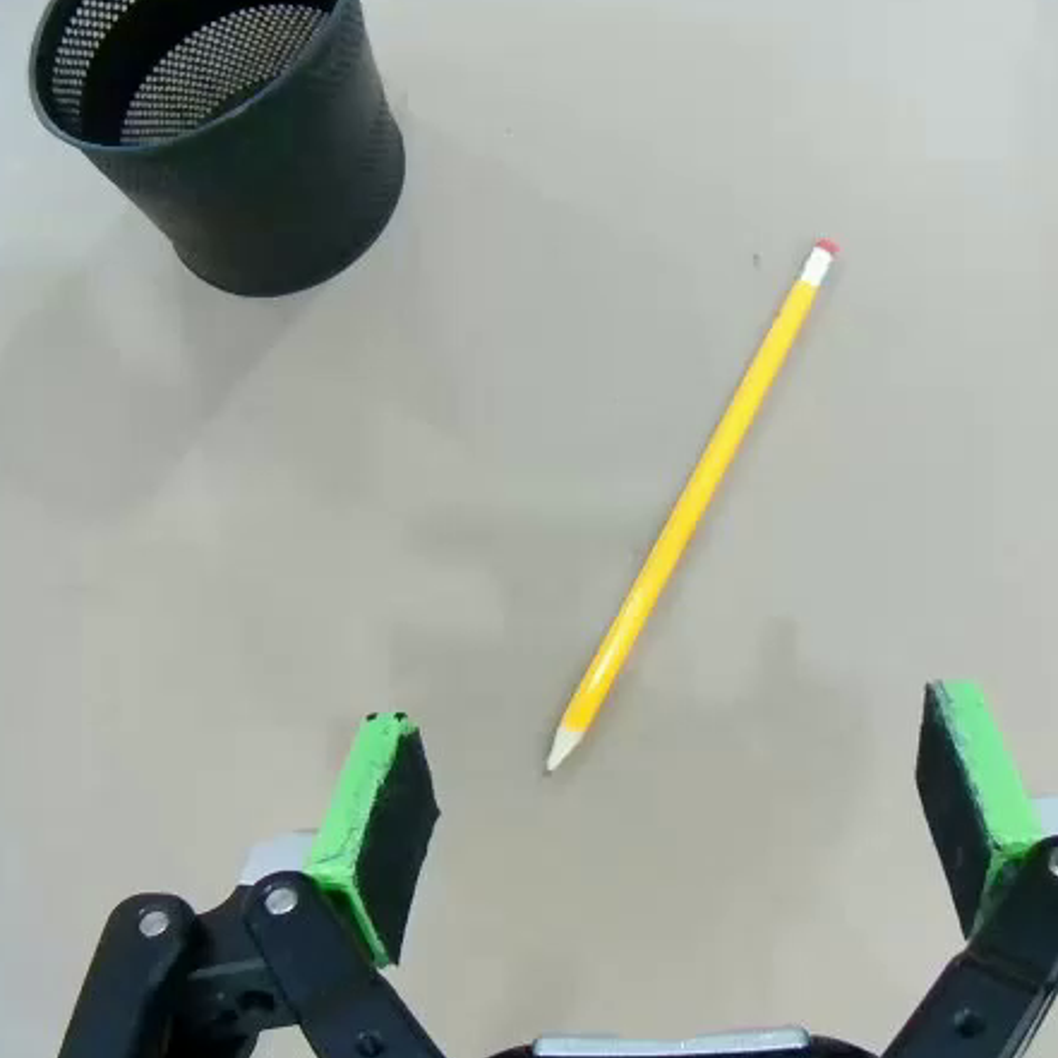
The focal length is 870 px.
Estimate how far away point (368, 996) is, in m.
0.074
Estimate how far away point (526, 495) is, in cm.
24.8
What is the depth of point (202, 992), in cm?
7.9
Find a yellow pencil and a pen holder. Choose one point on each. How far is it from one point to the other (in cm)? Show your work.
Yellow pencil: at (694, 502), depth ≈ 25.2 cm
Pen holder: at (274, 190), depth ≈ 18.7 cm
Difference in the image plane ≈ 12.8 cm
Depth difference = 25.2 − 18.7 = 6.5 cm
Distance = √(difference in the image plane² + depth difference²) = √(12.8² + 6.5²) = 14.4 cm
